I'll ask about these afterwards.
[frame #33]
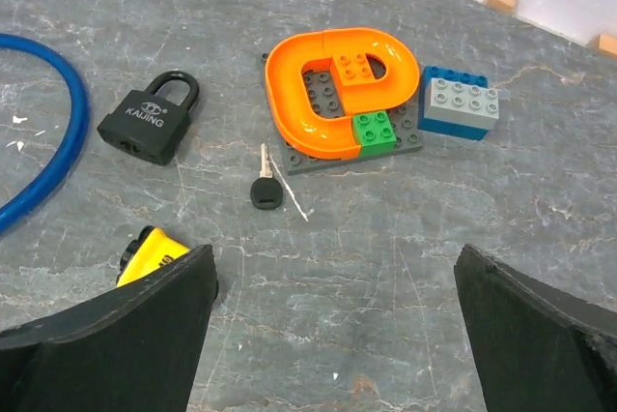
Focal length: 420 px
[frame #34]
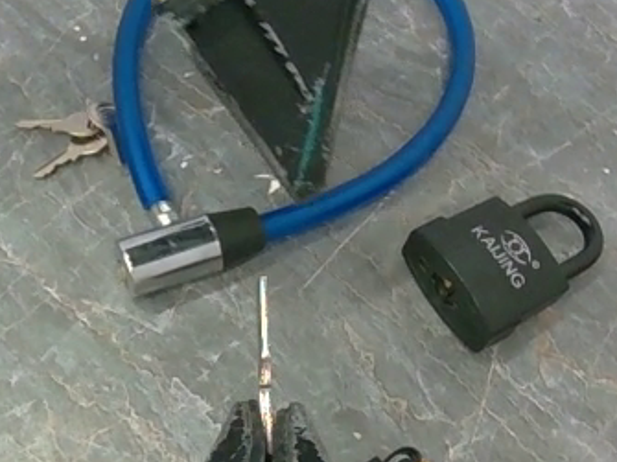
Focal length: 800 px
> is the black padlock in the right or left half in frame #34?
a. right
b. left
a.
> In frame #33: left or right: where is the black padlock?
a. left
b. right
a.
